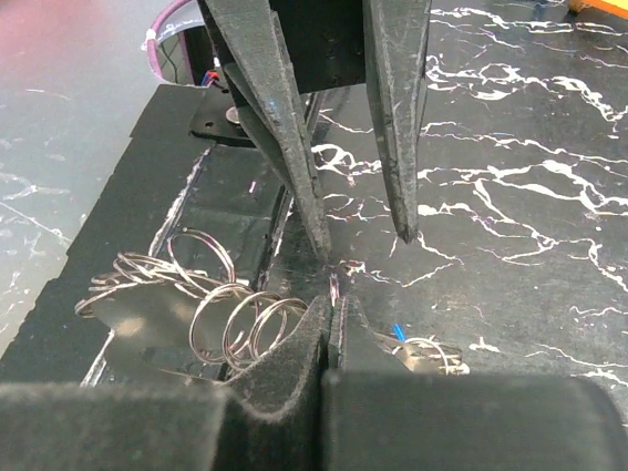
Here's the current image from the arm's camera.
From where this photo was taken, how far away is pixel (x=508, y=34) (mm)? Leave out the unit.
439

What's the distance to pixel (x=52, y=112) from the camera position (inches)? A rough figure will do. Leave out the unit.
16

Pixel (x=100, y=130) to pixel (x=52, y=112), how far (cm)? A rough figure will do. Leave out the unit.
5

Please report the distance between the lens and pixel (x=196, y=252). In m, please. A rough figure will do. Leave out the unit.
0.31

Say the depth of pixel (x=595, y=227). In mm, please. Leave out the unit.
307

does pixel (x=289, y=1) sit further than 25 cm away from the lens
no

